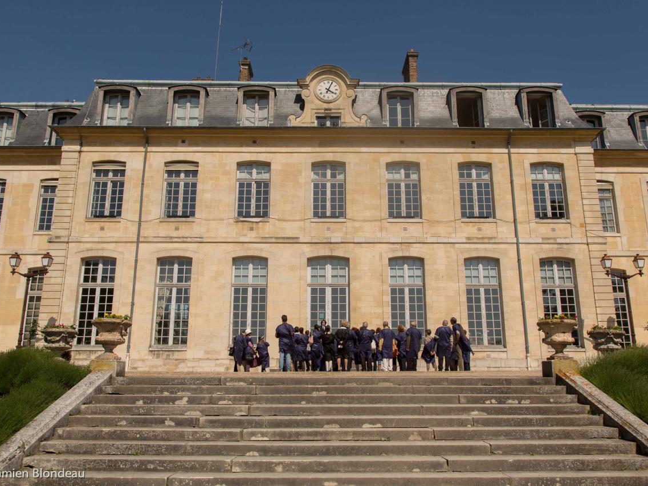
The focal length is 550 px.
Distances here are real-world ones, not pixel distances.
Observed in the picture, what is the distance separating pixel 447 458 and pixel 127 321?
7.04m

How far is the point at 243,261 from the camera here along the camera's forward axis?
1726 centimetres

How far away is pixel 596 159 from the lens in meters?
20.2

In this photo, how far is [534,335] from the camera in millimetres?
16383

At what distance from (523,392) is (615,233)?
41.8 feet

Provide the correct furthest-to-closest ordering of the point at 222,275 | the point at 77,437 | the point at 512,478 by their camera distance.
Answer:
the point at 222,275
the point at 77,437
the point at 512,478

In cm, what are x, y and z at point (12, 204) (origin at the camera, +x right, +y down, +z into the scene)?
(-1125, -140, 2002)

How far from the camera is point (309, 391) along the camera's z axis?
378 inches

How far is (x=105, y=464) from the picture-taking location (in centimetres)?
726

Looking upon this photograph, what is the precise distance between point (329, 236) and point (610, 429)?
34.2 ft

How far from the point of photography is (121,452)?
758 cm

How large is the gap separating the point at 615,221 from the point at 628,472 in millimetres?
14964

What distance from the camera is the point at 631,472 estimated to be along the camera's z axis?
23.7 ft

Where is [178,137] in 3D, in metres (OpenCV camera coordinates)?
(-4.76, -3.44, 18.07)

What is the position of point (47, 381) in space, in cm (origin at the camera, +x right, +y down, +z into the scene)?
(-480, 240, 961)

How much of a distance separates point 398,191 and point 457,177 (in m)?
1.99

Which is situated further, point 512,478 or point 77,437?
point 77,437

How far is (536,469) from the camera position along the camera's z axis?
7.18 m

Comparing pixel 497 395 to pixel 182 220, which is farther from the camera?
pixel 182 220

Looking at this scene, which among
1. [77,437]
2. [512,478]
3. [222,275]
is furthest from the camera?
[222,275]

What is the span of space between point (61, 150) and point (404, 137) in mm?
12364

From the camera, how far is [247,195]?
1787 centimetres

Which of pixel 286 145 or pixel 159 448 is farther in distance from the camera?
pixel 286 145
